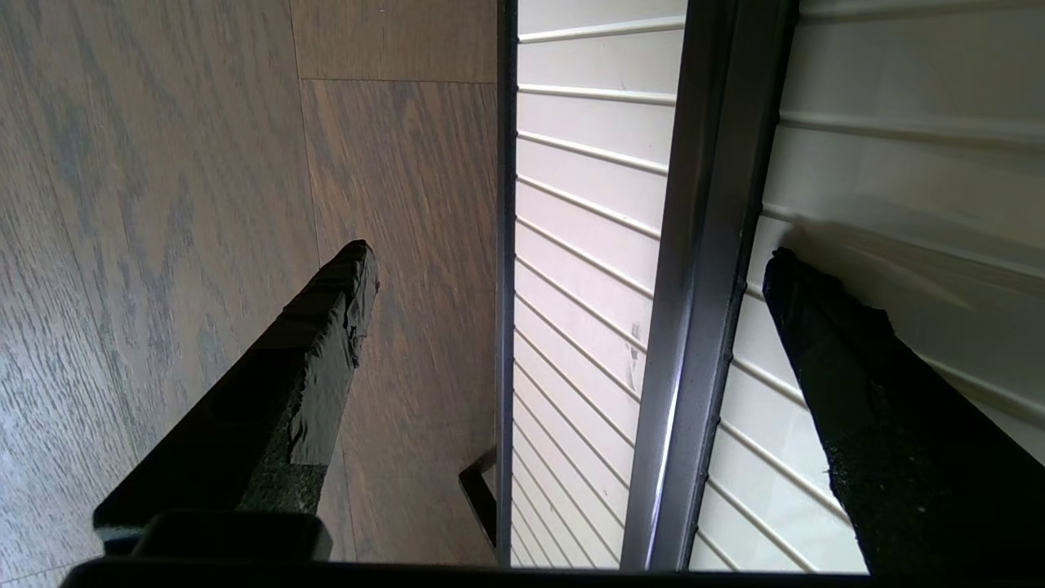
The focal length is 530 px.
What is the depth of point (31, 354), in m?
0.307
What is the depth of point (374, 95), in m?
0.336
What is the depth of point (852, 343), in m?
0.096
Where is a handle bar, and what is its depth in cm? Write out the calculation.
Pixel: (702, 287)
Edges: (656, 278), (743, 289)
Size in the image = sqrt((743 - 656)**2 + (289 - 278)**2) = 88 px
Real size ~ 2.5 cm
Distance from the camera = focal length * real size / size in the image = 530 * 2.5 / 88 = 15.1 cm
